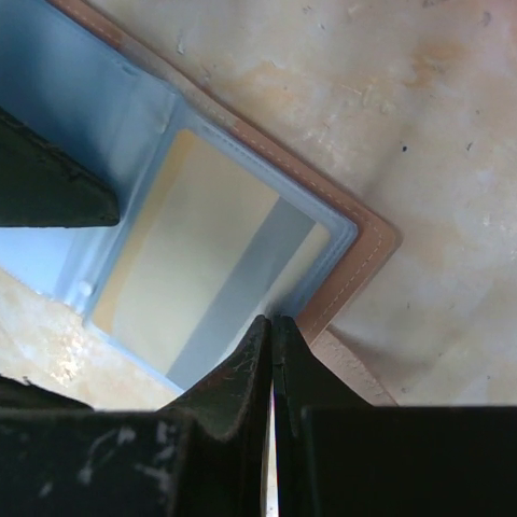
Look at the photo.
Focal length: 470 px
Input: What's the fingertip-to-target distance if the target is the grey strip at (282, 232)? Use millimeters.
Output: The fingertips are 30 mm from the grey strip at (282, 232).
